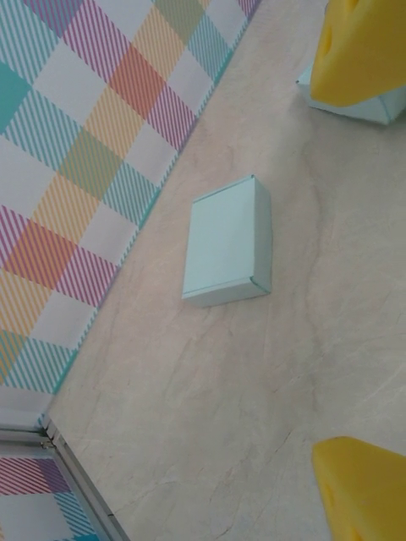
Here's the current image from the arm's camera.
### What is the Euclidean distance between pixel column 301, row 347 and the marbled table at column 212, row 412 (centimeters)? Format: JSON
{"estimate_cm": 12.5}

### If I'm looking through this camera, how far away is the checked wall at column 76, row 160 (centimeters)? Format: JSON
{"estimate_cm": 54.6}

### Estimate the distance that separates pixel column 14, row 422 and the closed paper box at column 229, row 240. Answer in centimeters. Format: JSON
{"estimate_cm": 49.0}

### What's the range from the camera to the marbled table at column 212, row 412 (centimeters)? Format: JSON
{"estimate_cm": 36.9}

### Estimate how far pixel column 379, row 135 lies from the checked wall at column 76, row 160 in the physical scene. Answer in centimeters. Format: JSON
{"estimate_cm": 44.7}

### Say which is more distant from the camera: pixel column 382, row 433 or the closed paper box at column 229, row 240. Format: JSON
{"estimate": "closed paper box at column 229, row 240"}

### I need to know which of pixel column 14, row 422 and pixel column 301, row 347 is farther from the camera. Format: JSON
{"estimate": "pixel column 14, row 422"}

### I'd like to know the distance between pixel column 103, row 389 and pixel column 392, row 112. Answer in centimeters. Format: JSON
{"estimate_cm": 52.3}

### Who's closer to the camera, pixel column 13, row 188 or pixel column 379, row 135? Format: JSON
{"estimate": "pixel column 379, row 135"}

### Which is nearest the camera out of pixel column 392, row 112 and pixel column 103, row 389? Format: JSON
{"estimate": "pixel column 392, row 112"}

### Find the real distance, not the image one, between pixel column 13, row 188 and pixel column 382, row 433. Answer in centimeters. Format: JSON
{"estimate_cm": 55.1}

